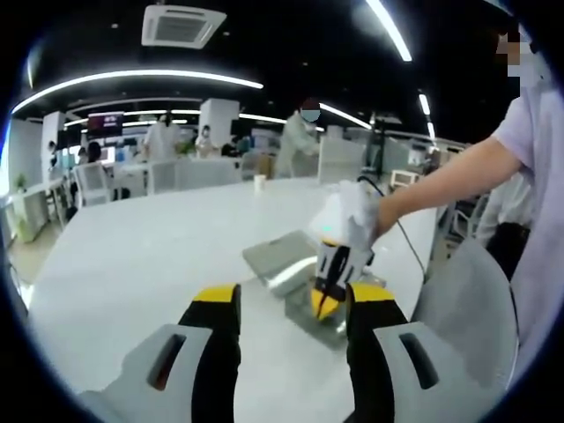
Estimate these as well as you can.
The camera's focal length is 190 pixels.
Identify whichever of the grey slab at 278,251 and pixel 437,218 lies farther from the camera.
=> Pixel 437,218
How far apart are pixel 430,301 and pixel 437,218 in real space, point to point? Roughly is fine.
=> Roughly 782 mm
How far is pixel 415,166 from me, looking through this camera? Roughly is fine.
=> Roughly 4628 mm
What's the depth of pixel 401,256 in this frame? Roughly is fine.
=> Roughly 468 mm
Pick the nearer of pixel 166,100 and pixel 215,250.
=> Pixel 215,250
pixel 210,96 or pixel 430,301 nearer to camera
=> Pixel 430,301
